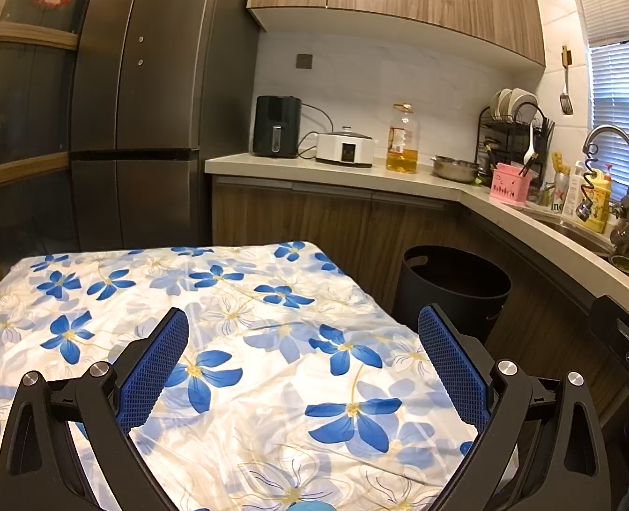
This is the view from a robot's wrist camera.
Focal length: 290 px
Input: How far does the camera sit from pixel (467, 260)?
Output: 57.2 centimeters
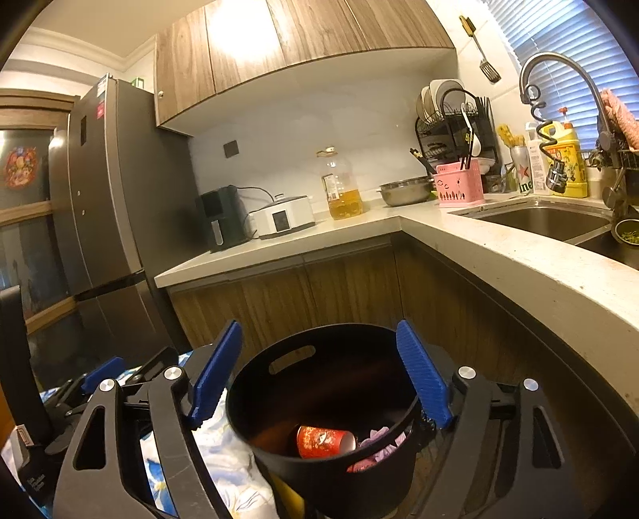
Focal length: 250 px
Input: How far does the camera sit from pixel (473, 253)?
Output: 28.6 centimeters
